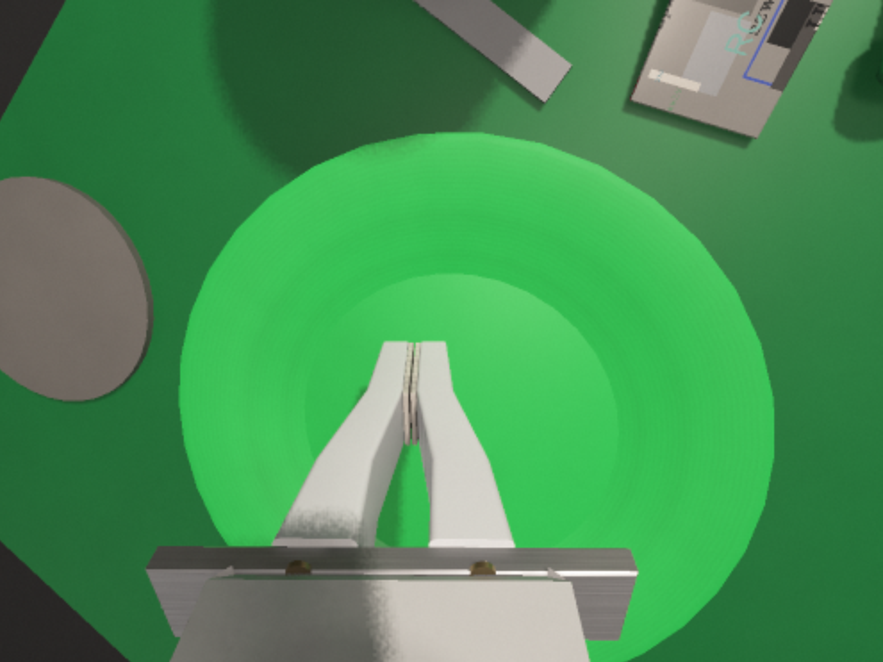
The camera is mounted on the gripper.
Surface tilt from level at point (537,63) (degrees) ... 0°
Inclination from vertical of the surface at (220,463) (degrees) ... 70°
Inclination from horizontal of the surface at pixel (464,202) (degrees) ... 20°
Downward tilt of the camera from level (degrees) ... 73°
